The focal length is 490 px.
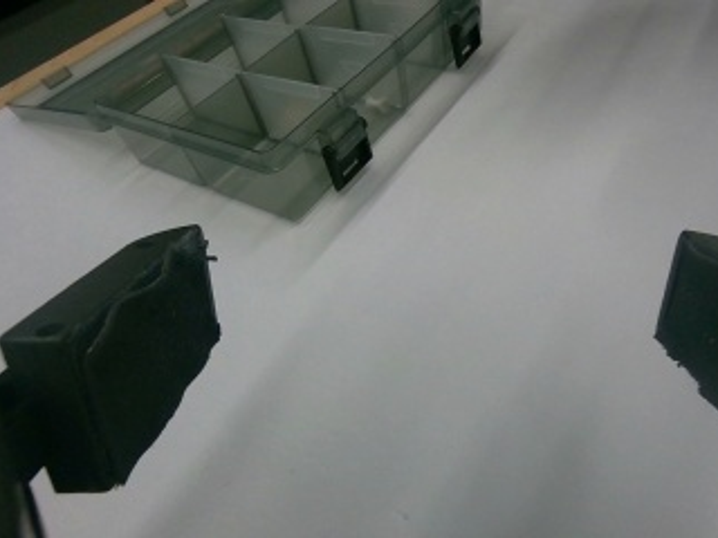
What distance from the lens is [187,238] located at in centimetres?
9.3

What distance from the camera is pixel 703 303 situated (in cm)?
7.3

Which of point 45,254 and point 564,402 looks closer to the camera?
point 564,402

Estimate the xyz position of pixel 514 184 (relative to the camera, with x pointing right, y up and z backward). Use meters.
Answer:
(0.072, 0.039, -0.218)

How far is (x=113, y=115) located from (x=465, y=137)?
0.178m

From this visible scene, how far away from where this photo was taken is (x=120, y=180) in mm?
288

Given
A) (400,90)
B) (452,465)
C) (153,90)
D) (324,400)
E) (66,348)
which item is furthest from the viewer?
(153,90)

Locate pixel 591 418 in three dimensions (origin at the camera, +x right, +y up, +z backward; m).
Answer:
(0.072, -0.047, -0.145)

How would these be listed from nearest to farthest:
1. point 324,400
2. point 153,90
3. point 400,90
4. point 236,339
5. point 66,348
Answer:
point 66,348 < point 324,400 < point 236,339 < point 400,90 < point 153,90

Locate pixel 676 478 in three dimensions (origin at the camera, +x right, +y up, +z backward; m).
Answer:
(0.090, -0.059, -0.129)

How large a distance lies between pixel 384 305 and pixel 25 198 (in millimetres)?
233

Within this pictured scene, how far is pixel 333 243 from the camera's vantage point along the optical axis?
0.219 m

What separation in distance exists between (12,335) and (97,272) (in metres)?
0.018

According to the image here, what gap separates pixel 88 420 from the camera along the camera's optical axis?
0.226 ft

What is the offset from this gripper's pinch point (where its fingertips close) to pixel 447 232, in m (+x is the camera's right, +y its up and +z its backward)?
(0.024, 0.011, -0.101)

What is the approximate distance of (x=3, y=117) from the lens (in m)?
0.372

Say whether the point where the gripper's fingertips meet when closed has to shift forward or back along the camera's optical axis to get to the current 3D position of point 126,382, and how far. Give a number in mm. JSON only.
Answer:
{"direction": "back", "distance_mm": 32}

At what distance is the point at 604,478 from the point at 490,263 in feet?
0.288

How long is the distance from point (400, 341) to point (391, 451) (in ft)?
0.132

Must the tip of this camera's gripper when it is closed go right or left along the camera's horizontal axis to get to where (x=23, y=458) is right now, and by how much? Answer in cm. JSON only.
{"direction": "left", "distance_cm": 5.8}

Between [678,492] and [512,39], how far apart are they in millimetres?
274

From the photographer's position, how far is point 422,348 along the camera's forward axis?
0.175 meters

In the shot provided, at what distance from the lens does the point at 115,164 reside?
0.983 feet

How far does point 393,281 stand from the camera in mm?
197

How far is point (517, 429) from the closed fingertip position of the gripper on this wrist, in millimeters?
77

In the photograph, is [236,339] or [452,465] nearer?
[452,465]

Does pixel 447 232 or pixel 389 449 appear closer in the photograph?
pixel 389 449
